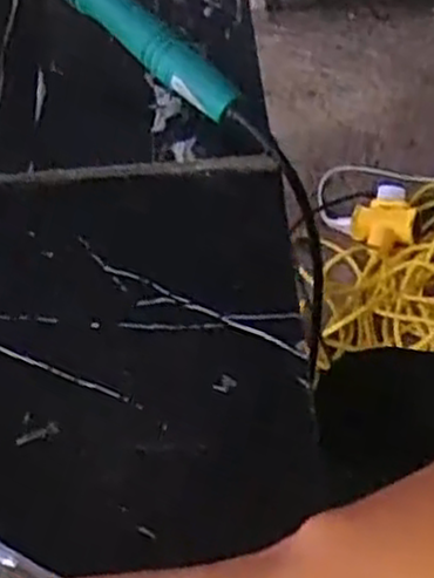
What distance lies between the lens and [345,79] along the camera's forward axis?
1433 millimetres

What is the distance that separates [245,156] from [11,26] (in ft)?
0.717

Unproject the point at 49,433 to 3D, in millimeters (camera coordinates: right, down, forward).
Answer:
(-73, 63, 384)

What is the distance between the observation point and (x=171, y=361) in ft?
1.330

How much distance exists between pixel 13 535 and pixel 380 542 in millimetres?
163

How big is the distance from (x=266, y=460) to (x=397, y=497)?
0.351ft

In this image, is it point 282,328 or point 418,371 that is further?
point 418,371

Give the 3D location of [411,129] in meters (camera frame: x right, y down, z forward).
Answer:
(0.300, -0.247, 1.374)

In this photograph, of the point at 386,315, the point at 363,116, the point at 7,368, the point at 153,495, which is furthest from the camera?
the point at 363,116

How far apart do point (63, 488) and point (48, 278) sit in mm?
114

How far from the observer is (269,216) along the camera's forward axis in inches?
18.14

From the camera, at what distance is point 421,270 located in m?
1.121

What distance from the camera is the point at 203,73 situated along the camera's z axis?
1.569 feet

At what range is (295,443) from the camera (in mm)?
379

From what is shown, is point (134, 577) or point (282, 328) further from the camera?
point (282, 328)

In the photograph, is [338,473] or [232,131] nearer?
[338,473]

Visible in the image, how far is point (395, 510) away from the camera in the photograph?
10.57 inches

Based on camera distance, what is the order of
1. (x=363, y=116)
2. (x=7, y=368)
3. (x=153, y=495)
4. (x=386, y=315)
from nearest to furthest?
(x=153, y=495)
(x=7, y=368)
(x=386, y=315)
(x=363, y=116)

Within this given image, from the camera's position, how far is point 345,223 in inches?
47.76

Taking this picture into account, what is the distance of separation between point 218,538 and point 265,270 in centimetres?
13.7

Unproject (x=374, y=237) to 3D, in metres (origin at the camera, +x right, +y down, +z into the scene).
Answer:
(0.207, -0.068, 1.172)

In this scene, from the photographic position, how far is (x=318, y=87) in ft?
4.687

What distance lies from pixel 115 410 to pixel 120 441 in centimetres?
1.5
